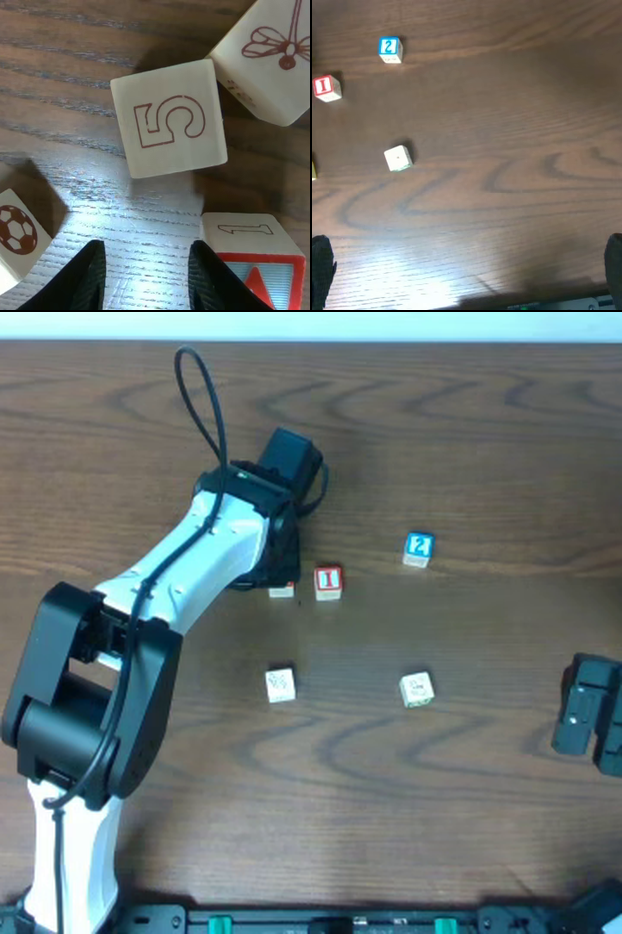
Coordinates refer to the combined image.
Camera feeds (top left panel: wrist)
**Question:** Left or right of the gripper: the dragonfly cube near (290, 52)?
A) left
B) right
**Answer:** B

